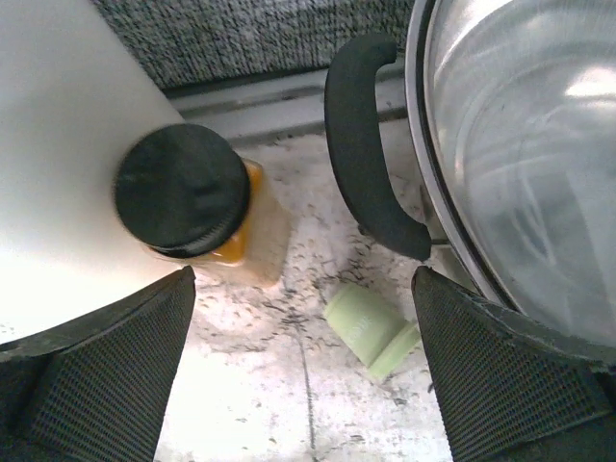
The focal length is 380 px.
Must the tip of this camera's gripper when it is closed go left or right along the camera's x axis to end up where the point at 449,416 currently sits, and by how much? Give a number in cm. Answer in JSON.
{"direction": "right", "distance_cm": 4.7}

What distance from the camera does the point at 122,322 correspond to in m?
0.091

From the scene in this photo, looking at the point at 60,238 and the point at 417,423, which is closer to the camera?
the point at 60,238

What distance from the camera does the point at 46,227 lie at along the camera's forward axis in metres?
0.106

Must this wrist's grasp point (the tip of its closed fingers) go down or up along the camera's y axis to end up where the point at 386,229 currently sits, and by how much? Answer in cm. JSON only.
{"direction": "up", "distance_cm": 1.9}

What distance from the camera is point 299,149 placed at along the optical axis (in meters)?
0.235

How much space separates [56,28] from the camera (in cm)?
10.2

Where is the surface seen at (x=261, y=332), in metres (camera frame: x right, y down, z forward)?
(-0.027, 0.055, 0.211)

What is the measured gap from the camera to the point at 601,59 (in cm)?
19.6

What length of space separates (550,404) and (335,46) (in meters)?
0.251

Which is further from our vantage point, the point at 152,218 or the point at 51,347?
the point at 152,218

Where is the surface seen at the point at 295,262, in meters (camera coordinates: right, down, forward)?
(-0.009, 0.017, 0.218)

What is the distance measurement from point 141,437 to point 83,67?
10.7 cm

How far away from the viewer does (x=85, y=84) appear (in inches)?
4.39

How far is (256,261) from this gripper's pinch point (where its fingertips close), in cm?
1.8

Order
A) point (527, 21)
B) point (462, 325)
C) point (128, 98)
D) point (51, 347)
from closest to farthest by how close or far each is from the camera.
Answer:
point (51, 347) < point (462, 325) < point (128, 98) < point (527, 21)

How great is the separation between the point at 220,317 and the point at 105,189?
4.39 inches

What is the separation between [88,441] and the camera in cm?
7.7

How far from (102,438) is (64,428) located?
15mm

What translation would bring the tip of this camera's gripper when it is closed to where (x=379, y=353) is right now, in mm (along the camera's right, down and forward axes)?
(38, 38, 26)

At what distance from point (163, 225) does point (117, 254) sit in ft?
0.146

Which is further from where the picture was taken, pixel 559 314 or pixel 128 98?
pixel 559 314

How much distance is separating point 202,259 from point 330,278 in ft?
0.314

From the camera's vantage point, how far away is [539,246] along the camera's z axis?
0.202 m

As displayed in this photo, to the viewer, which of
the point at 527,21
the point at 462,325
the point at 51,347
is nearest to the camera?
the point at 51,347

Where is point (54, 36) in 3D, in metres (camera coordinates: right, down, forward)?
(-0.069, -0.053, 0.101)

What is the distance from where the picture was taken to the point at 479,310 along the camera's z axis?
9.8 centimetres
